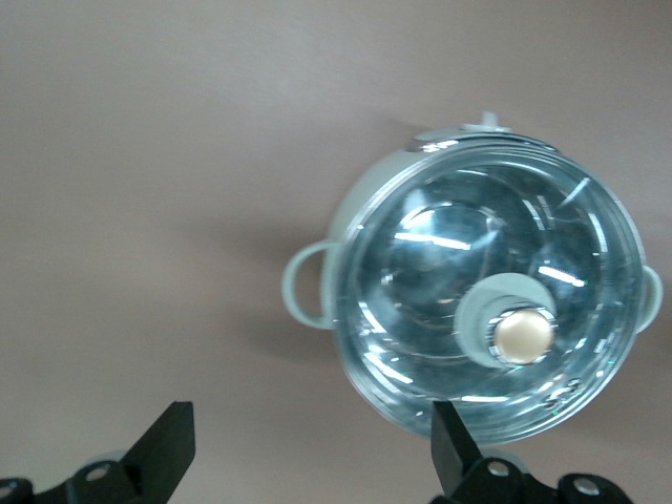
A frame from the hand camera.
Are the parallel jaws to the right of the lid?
No.
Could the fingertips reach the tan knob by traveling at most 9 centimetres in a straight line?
No.
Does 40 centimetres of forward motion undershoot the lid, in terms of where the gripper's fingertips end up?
No.
